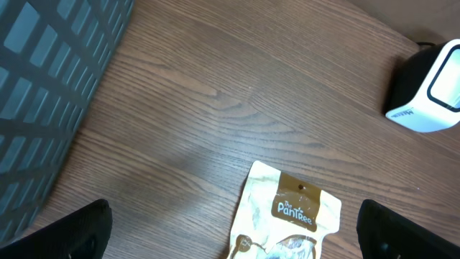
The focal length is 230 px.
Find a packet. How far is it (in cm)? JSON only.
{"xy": [288, 213], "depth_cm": 33.0}
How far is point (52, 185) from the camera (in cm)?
27.5
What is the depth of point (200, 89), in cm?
33.3
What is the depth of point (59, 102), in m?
0.22
